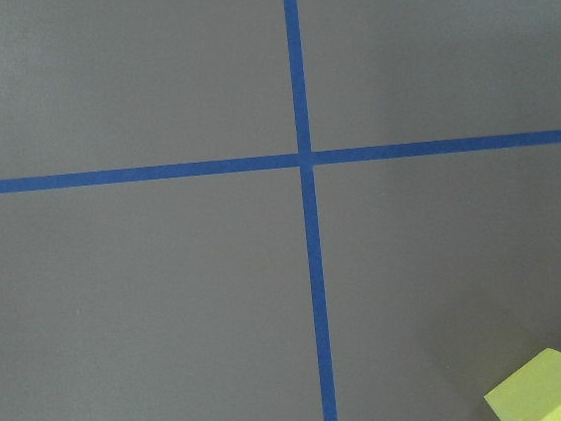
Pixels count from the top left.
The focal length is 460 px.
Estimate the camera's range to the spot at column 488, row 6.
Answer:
14.1 in
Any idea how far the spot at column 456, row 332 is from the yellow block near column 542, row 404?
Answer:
2.8 in
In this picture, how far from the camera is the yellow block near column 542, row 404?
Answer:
11.5 in
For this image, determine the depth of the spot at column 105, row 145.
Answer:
13.5 in
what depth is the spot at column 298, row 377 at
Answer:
13.4 in
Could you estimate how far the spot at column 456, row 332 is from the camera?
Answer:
13.6 in
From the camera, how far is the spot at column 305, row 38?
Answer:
13.9 in
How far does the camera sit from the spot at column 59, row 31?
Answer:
13.7 in
